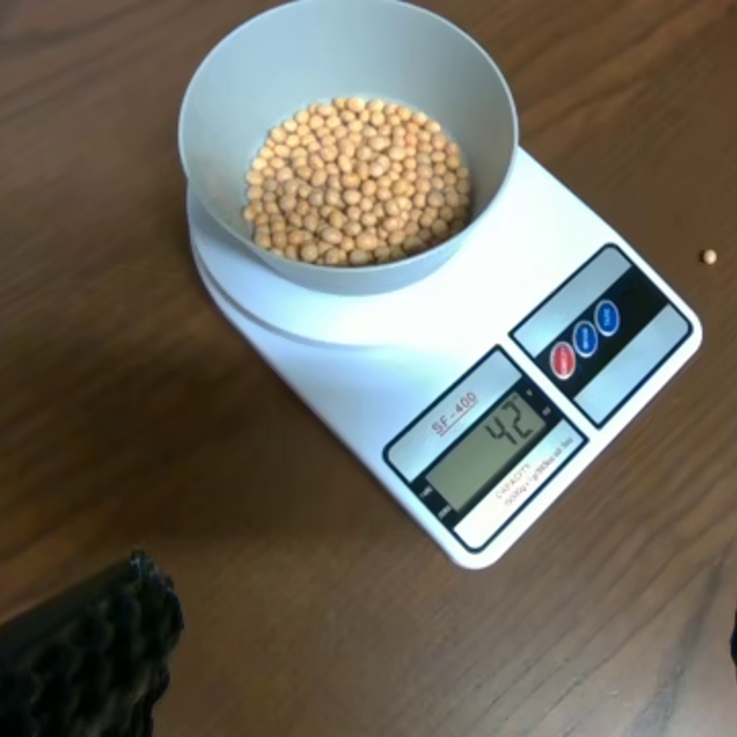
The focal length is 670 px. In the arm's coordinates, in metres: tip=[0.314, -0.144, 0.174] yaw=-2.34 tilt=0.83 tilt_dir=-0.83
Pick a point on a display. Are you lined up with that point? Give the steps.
Display: at (498, 435)
Where the gripper would land if it went straight down: (426, 617)
Offset right in the picture ~ 0.027 m
Offset up in the picture ~ 0.070 m
Picture right, in the arm's axes = (cos(yaw), sin(yaw)) = (cos(-2.34), sin(-2.34)) = (-0.696, -0.718)
Picture up, in the arm's axes = (-sin(yaw), cos(yaw)) = (0.718, -0.696)
Move = offset right * picture right + offset up * picture up = 0.027 * (-0.696, -0.718) + 0.070 * (0.718, -0.696) = (0.031, -0.068) m
Goal = tip + move = (0.314, -0.144) + (0.031, -0.068) = (0.345, -0.212) m
Distance to move = sqrt(0.031**2 + (-0.068)**2) = 0.075 m
Lined up (within 0.02 m)? 0.075 >= 0.02, so no
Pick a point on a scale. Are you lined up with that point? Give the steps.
Scale: at (414, 336)
Where the gripper would land if it went straight down: (426, 617)
Offset right in the picture ~ -0.008 m
Offset up in the picture ~ 0.109 m
Picture right, in the arm's axes = (cos(yaw), sin(yaw)) = (cos(-2.34), sin(-2.34)) = (-0.696, -0.718)
Picture up, in the arm's axes = (-sin(yaw), cos(yaw)) = (0.718, -0.696)
Move = offset right * picture right + offset up * picture up = -0.008 * (-0.696, -0.718) + 0.109 * (0.718, -0.696) = (0.084, -0.070) m
Goal = tip + move = (0.314, -0.144) + (0.084, -0.070) = (0.398, -0.214) m
Distance to move = sqrt(0.084**2 + (-0.070)**2) = 0.109 m
Lined up (within 0.02 m)? 0.109 >= 0.02, so no
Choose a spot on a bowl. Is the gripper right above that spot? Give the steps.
Bowl: at (230, 103)
Where the gripper would land if it went straight down: (426, 617)
Offset right in the picture ~ -0.081 m
Offset up in the picture ~ 0.182 m
Picture right, in the arm's axes = (cos(yaw), sin(yaw)) = (cos(-2.34), sin(-2.34)) = (-0.696, -0.718)
Picture up, in the arm's axes = (-sin(yaw), cos(yaw)) = (0.718, -0.696)
Move = offset right * picture right + offset up * picture up = -0.081 * (-0.696, -0.718) + 0.182 * (0.718, -0.696) = (0.187, -0.069) m
Goal = tip + move = (0.314, -0.144) + (0.187, -0.069) = (0.501, -0.213) m
Distance to move = sqrt(0.187**2 + (-0.069)**2) = 0.199 m
Lined up (within 0.02 m)? 0.199 >= 0.02, so no
